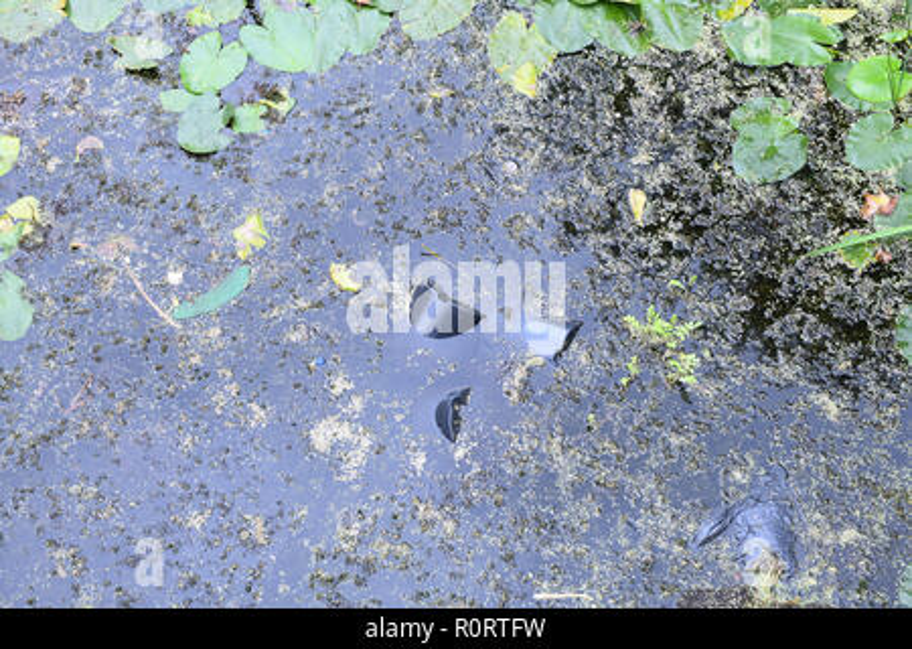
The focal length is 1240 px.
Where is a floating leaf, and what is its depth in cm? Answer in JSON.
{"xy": [781, 39], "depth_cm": 315.3}
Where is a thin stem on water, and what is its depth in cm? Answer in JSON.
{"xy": [146, 297], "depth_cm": 296.7}
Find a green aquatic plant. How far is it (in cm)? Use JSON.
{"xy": [767, 140], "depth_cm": 306.4}
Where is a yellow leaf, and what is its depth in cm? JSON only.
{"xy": [827, 15], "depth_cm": 319.5}
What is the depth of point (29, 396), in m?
2.89
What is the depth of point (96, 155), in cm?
308.6
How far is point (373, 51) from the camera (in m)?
3.19
